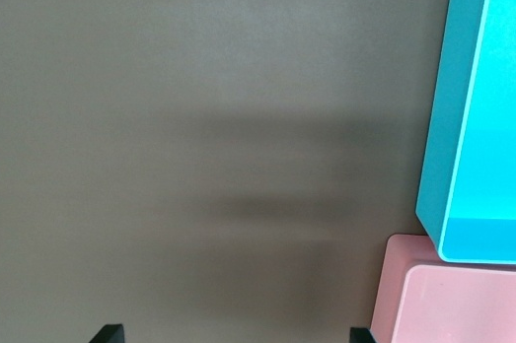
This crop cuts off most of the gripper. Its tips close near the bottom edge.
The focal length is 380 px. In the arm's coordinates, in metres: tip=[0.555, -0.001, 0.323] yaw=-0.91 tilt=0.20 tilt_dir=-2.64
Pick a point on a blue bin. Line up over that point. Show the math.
Blue bin: at (498, 200)
Spot straight below the gripper: (262, 165)
Gap right in the image ≈ 0.301 m
Gap up in the image ≈ -0.049 m
Image right, in the arm's axes = (cos(yaw), sin(yaw)) = (cos(-0.91), sin(-0.91)) = (0.614, -0.790)
Image up, in the arm's axes = (-sin(yaw), cos(yaw)) = (0.790, 0.614)
Move = gap right · image right + gap up · image up = 0.301 · (0.614, -0.790) + (-0.049) · (0.790, 0.614) = (0.146, -0.268) m
Goal = tip + move = (0.555, -0.001) + (0.146, -0.268) = (0.701, -0.269) m
Distance to move = √(0.146² + (-0.268)²) = 0.305 m
Already lined up (within 0.02 m)? 0.305 ≥ 0.02, so no
